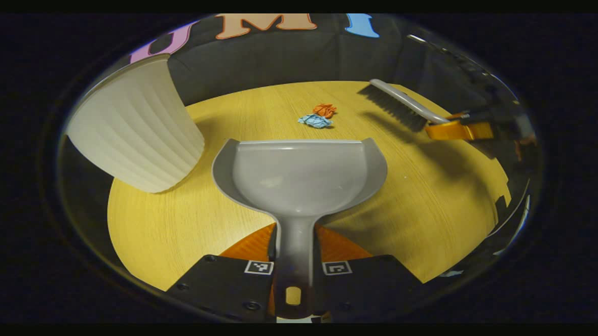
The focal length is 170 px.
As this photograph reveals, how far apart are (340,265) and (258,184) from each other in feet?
0.515

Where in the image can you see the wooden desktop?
[430, 204]

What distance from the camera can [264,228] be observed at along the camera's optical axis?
125mm

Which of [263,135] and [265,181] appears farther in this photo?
[263,135]

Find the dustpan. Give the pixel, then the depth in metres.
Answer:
[298,176], 0.209 metres

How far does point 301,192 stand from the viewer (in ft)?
0.635

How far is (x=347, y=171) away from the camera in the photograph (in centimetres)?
20.9

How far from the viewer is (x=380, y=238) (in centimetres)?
16.9

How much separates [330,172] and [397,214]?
12.1 centimetres

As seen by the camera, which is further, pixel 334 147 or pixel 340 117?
pixel 340 117

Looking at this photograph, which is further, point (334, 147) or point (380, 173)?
point (334, 147)

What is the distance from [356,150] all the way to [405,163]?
0.112 m

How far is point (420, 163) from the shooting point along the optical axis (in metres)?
0.247

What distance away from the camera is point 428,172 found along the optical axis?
23.0cm

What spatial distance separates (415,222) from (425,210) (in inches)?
1.31

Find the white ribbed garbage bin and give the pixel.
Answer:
(136, 128)

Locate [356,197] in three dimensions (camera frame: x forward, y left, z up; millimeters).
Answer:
(177, -68, -39)

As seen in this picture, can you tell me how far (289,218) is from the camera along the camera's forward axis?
0.471 feet

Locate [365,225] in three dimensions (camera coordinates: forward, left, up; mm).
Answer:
(183, -87, -85)

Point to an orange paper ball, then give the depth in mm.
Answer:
(325,110), 358 mm

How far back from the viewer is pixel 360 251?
0.293ft
